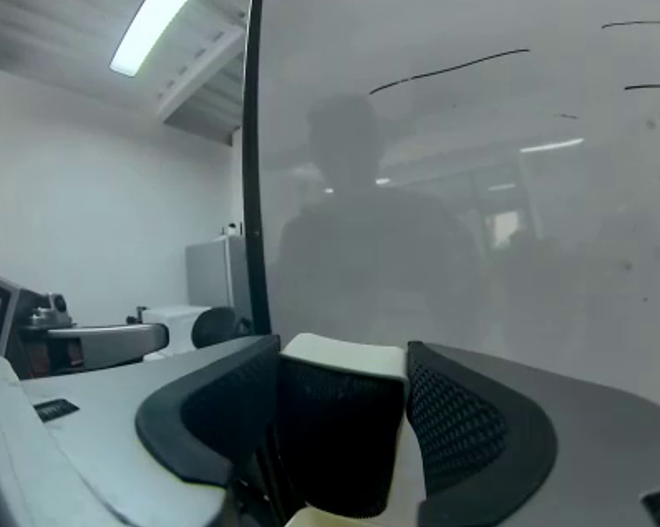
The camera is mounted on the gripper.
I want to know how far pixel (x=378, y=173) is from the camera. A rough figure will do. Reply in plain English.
About 18 cm.
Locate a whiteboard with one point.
(x=562, y=206)
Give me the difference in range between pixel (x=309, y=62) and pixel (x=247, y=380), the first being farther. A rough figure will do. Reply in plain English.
The gap is 12 cm.
